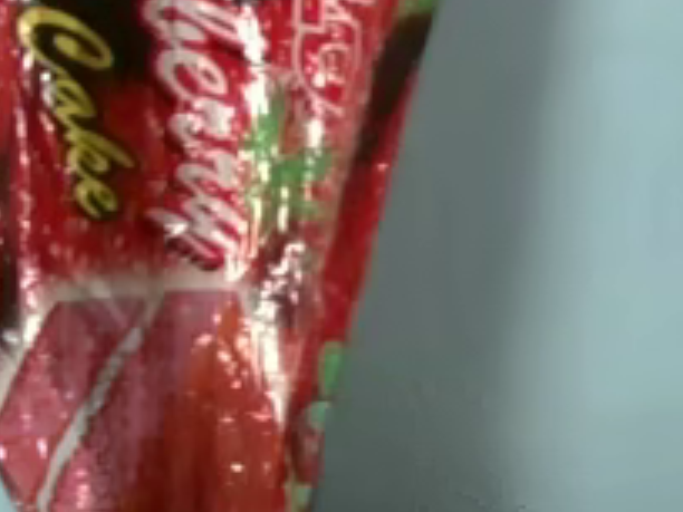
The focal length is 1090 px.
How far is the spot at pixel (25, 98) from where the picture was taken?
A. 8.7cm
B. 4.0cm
A. 8.7cm
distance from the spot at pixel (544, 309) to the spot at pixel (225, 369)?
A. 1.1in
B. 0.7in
A. 1.1in
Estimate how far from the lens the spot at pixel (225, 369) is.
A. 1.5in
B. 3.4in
B. 3.4in
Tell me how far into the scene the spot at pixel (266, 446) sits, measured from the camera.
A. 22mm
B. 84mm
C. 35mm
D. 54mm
B. 84mm
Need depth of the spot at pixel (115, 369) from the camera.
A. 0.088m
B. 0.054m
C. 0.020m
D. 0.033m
A. 0.088m
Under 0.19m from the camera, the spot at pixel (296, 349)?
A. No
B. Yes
B. Yes
